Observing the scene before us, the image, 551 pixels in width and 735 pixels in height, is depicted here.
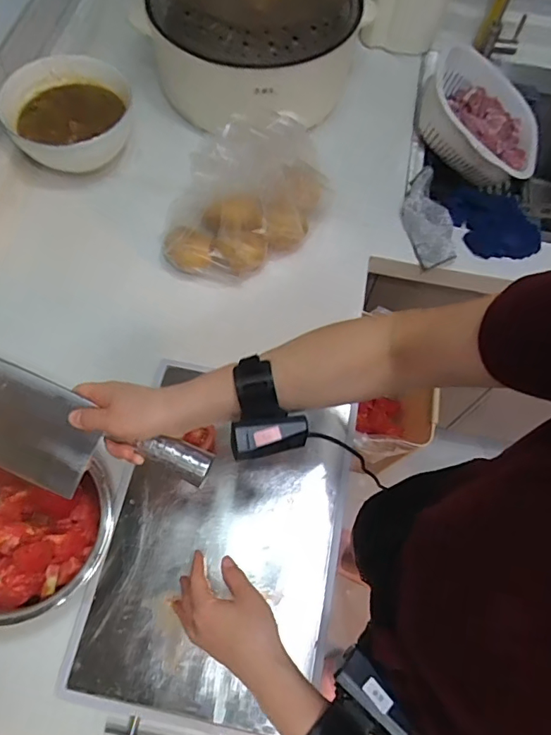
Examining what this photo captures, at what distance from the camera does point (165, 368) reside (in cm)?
66.1

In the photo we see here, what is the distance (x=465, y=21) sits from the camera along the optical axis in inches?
36.00

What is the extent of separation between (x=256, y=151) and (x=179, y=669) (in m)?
0.59

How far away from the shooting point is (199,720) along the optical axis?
0.48 meters

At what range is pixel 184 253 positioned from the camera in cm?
69.6

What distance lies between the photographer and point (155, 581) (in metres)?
0.54

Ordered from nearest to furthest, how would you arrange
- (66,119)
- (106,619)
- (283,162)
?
(106,619) < (283,162) < (66,119)

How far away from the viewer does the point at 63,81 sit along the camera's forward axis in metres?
0.78

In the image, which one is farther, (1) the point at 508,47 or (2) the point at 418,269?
(1) the point at 508,47

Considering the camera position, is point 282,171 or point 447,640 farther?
point 282,171

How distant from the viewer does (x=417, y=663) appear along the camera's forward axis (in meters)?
0.41

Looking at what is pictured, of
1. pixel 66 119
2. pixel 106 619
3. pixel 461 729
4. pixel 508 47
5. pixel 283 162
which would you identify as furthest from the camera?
pixel 508 47

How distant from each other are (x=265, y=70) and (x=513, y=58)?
0.47 m

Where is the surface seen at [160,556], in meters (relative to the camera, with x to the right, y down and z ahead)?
(-0.133, 0.217, 0.550)

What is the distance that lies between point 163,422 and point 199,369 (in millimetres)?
213

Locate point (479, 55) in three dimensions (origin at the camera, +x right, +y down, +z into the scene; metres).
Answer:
(0.337, -0.515, 0.861)

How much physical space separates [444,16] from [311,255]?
1.672ft

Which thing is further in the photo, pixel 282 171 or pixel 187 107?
pixel 187 107

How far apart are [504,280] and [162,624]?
66.2 centimetres

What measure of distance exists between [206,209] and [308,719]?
60.4cm

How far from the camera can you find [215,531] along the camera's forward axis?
0.57m

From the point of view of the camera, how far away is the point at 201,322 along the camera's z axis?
0.86 metres

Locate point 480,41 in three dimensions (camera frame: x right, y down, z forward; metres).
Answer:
(0.347, -0.550, 0.881)
